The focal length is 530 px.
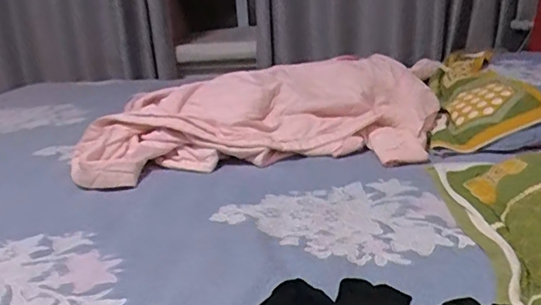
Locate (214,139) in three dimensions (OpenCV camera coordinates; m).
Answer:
(-0.124, -0.030, 1.184)

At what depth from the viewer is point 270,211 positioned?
0.972m

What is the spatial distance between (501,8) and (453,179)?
4.550 feet

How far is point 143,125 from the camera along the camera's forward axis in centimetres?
117.1

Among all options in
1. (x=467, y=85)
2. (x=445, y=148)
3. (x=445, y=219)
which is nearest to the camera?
(x=445, y=219)

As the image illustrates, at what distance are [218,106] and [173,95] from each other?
0.401 ft

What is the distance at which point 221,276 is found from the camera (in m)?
0.791

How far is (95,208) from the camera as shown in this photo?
3.556ft

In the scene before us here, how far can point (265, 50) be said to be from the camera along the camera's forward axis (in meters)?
2.471

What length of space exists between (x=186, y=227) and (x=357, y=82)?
659 millimetres

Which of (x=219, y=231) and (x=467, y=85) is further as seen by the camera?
(x=467, y=85)

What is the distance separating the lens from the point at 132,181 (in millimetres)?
1145

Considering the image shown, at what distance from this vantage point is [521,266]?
2.389 ft

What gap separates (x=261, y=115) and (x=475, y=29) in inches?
51.59

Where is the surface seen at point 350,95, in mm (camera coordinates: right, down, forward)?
(198, -141, 1309)

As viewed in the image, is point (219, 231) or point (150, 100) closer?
point (219, 231)

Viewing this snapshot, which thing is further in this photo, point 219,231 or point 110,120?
point 110,120

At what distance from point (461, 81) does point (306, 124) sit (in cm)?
45.0

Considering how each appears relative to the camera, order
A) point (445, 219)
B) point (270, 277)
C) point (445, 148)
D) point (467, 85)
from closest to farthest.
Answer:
1. point (270, 277)
2. point (445, 219)
3. point (445, 148)
4. point (467, 85)

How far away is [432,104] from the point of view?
1.296 metres

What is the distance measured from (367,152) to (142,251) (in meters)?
0.541

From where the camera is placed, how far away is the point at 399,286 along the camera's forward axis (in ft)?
2.364

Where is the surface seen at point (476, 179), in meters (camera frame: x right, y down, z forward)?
(0.384, 0.050, 0.988)
